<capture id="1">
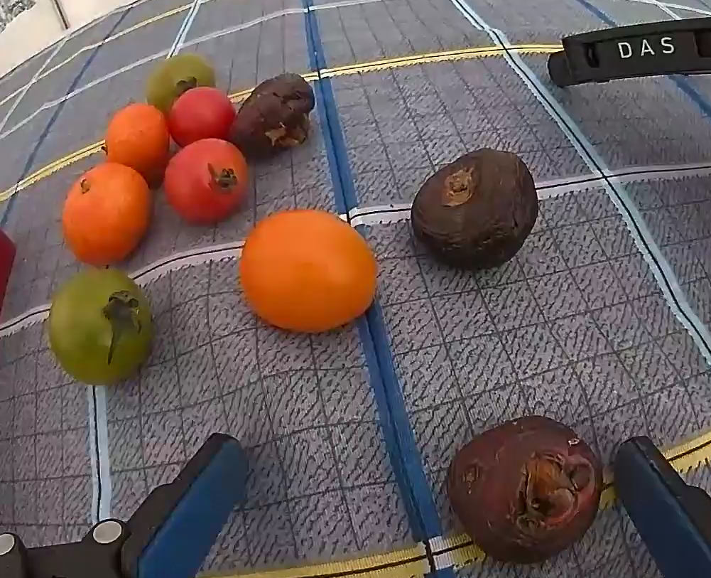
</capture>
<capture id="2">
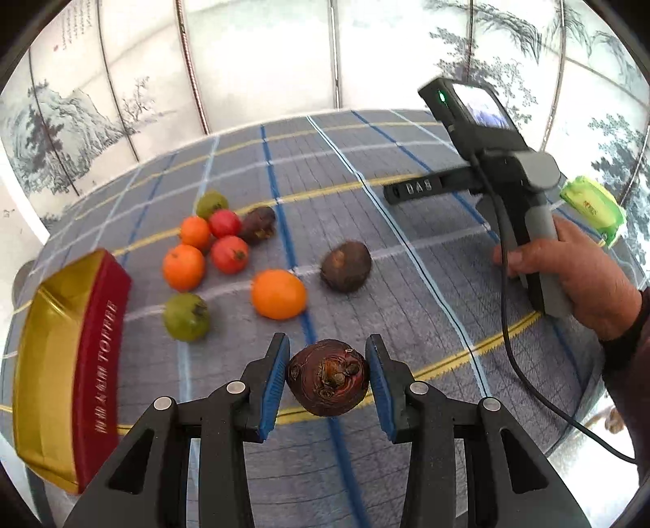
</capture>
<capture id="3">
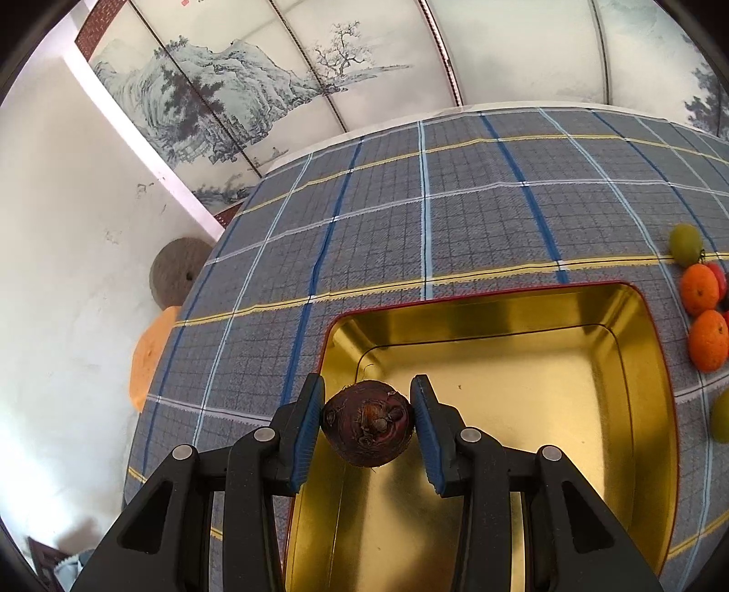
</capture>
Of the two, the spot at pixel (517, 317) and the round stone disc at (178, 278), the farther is the round stone disc at (178, 278).
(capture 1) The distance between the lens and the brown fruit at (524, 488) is 8.0 centimetres.
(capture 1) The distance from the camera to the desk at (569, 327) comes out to 11.6 centimetres.
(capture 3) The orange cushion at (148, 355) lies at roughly 63.9 centimetres from the camera.
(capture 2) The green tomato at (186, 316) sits 15.3 centimetres from the camera.
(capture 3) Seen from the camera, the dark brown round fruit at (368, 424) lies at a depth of 9.5 centimetres.
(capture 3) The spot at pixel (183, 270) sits 126.7 centimetres from the camera.
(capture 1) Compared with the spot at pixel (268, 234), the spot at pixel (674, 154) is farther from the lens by 3.7 centimetres.
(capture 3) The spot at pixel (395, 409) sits 9.9 centimetres from the camera.
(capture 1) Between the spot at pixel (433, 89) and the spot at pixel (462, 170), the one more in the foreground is the spot at pixel (462, 170).
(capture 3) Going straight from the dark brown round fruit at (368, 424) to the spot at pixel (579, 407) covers 12.3 centimetres.
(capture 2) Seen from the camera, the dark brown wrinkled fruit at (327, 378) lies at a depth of 9.2 centimetres.
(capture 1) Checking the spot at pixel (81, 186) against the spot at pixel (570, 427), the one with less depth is the spot at pixel (570, 427).
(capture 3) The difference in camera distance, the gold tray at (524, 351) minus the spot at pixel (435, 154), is -15.7 centimetres.
